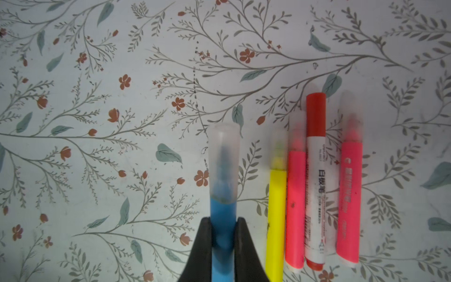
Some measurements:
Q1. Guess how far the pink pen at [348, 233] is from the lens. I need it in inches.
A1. 5.2 in

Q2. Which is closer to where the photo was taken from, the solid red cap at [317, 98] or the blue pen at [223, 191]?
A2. the blue pen

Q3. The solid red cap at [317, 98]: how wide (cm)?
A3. 1.6 cm

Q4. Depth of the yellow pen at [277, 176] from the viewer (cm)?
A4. 14.5 cm

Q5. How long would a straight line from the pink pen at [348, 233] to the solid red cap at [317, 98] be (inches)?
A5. 4.4 in

